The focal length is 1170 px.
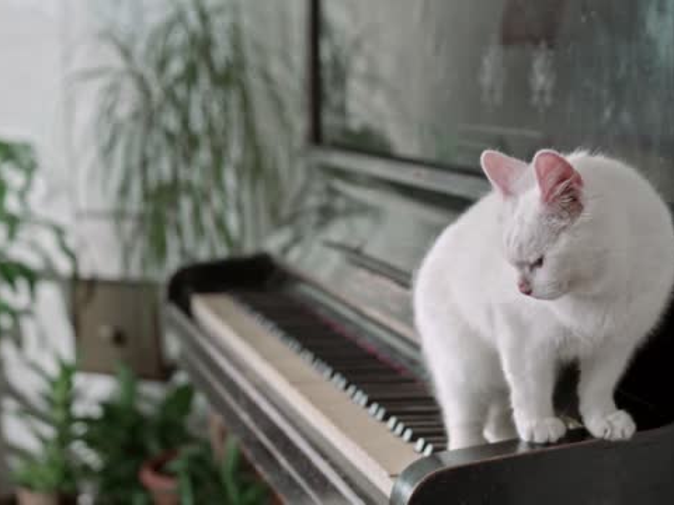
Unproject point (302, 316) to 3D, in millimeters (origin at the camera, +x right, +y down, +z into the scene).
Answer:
(-61, 114, 2102)

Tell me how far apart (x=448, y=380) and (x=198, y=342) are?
95cm

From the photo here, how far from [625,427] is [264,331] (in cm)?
101

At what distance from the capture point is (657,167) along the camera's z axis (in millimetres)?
1223

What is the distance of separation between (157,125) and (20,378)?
1056mm

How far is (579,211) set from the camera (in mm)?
1071

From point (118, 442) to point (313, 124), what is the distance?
3.49ft

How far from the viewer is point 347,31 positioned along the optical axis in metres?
2.18

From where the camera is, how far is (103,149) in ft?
9.66

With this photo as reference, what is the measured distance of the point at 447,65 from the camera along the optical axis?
172cm

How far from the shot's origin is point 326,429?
1.53 metres

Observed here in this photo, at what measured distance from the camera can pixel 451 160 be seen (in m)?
1.73

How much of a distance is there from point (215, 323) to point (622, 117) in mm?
1069

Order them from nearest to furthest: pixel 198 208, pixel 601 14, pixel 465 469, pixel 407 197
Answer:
pixel 465 469
pixel 601 14
pixel 407 197
pixel 198 208

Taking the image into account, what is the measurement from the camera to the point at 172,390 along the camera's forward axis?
3024 millimetres

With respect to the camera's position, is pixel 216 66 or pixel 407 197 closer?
pixel 407 197

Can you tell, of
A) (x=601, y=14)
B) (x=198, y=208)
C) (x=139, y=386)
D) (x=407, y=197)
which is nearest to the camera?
(x=601, y=14)

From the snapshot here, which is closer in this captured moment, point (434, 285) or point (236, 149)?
point (434, 285)

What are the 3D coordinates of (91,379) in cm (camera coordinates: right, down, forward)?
(-71, 37, 344)

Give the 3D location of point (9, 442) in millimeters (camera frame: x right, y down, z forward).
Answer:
(-931, 540, 3360)

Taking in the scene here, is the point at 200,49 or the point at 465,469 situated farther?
the point at 200,49

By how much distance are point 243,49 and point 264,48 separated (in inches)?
3.7

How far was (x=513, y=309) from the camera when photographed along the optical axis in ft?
3.81
